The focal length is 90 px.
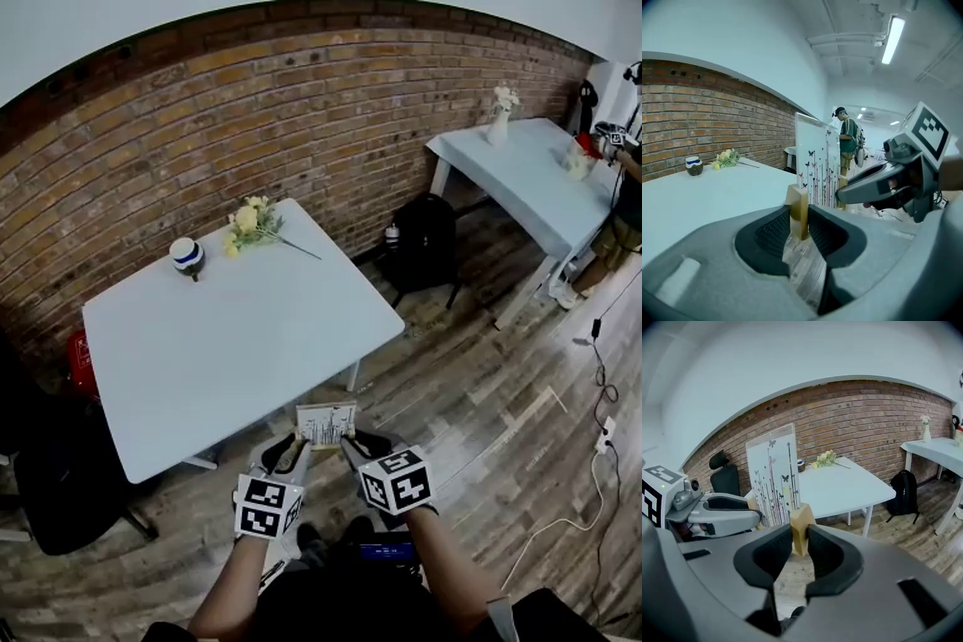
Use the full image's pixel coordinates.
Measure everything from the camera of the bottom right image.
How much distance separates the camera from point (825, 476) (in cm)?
54.7

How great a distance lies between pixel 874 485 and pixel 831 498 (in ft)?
0.63

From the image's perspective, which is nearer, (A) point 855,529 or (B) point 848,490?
(B) point 848,490

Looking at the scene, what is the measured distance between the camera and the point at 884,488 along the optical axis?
0.997 feet

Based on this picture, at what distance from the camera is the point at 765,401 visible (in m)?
0.66

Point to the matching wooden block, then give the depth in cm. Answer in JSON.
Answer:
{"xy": [802, 528], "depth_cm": 10.2}

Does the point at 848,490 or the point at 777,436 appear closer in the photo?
the point at 777,436

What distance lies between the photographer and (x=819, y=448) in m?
0.87

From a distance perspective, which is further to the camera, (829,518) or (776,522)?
(829,518)

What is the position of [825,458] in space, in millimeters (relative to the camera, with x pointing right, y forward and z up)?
(175, 683, 171)

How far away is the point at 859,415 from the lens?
69.4 cm

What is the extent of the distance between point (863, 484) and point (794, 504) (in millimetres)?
381

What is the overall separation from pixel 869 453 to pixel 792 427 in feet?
3.45

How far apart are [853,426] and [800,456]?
0.58 m

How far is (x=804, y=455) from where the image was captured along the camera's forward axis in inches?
35.80

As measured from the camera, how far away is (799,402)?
27.43 inches

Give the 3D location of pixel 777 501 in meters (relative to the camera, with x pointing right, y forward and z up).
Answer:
(-0.030, 0.113, -0.024)

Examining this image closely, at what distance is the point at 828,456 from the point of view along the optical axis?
2.245 ft
